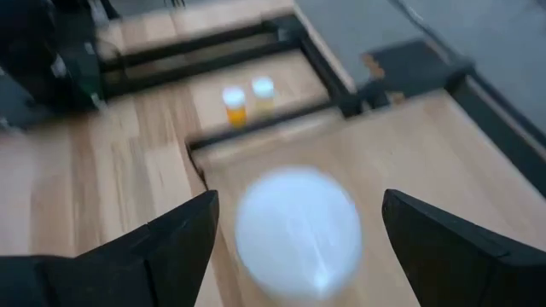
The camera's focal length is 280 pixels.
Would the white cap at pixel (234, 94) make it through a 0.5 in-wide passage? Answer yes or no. no
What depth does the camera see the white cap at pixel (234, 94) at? The white cap at pixel (234, 94) sits about 329 mm away.
